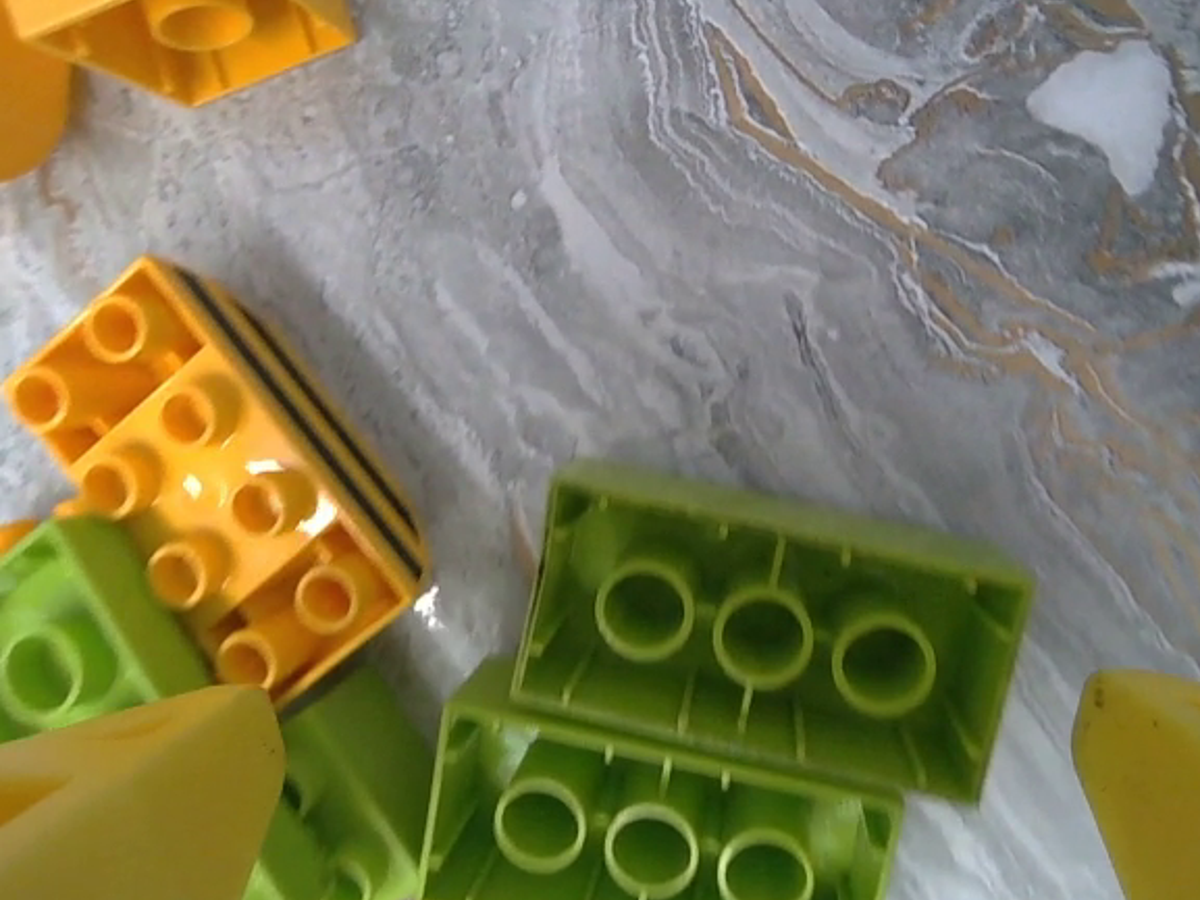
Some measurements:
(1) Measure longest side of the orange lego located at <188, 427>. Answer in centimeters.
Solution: 6.2 cm
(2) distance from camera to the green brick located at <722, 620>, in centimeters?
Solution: 10.8 cm
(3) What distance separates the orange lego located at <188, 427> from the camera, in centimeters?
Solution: 11.6 cm
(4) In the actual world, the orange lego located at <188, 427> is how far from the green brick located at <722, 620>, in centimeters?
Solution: 8.1 cm
